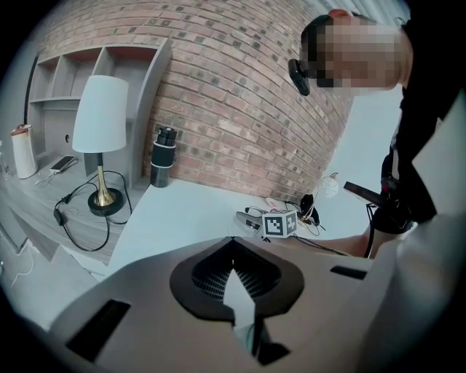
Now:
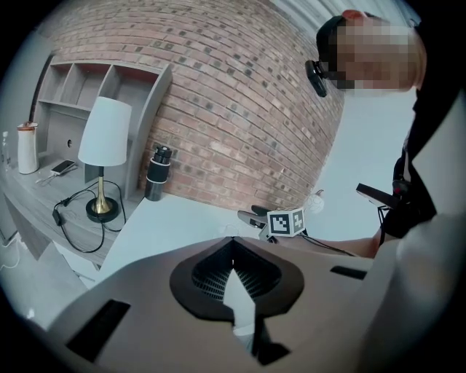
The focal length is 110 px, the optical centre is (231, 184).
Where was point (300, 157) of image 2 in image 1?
[313, 138]
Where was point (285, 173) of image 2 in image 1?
[297, 154]
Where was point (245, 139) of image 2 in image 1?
[256, 116]
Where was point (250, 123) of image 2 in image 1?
[261, 99]
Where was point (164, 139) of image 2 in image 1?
[167, 120]
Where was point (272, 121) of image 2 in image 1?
[285, 97]
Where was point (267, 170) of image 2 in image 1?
[279, 150]
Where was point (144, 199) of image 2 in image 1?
[150, 186]
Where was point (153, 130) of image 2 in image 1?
[155, 110]
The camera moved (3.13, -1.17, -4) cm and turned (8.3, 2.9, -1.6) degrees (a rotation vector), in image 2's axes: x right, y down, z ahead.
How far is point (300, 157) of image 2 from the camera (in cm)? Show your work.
In image 1: (313, 138)
Lens distortion: too large to triangulate
Estimated depth ≈ 78.2 cm
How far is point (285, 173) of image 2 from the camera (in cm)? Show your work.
In image 1: (297, 154)
Lens distortion: too large to triangulate
Estimated depth ≈ 78.9 cm
